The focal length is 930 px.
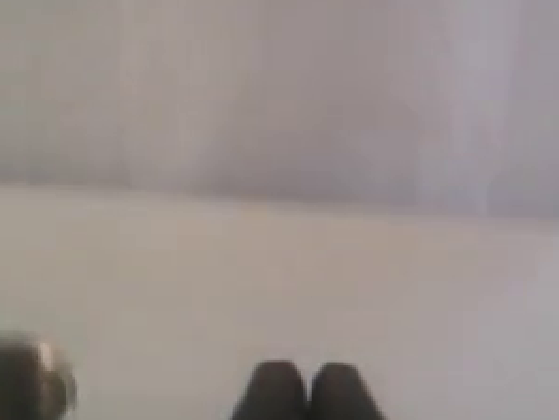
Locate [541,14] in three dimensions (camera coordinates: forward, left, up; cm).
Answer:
(73.2, -20.7, 15.5)

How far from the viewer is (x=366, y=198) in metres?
0.80

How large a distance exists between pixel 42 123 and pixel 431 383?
0.46 m

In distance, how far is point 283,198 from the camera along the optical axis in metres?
0.81

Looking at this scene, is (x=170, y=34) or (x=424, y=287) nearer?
(x=424, y=287)

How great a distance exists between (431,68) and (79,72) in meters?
0.30

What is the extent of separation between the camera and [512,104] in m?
0.76

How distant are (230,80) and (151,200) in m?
0.12

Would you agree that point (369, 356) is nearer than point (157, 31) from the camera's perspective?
Yes

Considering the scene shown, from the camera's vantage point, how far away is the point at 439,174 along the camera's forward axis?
786mm

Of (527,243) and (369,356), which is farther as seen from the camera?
(527,243)

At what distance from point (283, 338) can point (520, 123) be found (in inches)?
12.64

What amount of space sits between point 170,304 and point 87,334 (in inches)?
2.36

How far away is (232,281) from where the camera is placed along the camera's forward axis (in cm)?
62.9

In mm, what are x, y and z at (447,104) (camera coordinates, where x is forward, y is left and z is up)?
(766, -139, 87)

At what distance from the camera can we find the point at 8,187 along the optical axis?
30.98 inches

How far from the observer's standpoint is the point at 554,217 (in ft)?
2.59

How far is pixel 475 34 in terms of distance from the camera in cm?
74.4

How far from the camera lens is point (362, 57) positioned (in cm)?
76.1

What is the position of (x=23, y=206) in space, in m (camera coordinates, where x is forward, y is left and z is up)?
(0.745, 0.204, 0.003)

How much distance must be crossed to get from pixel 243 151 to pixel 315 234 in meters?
0.13
